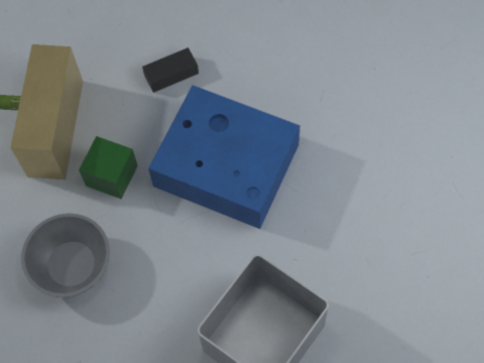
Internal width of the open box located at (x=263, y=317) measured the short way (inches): 4 in
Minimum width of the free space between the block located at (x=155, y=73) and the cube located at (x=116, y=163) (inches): 4 in
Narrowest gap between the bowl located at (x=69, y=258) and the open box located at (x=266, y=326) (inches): 5 in
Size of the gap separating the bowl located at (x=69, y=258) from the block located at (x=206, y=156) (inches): 3 in
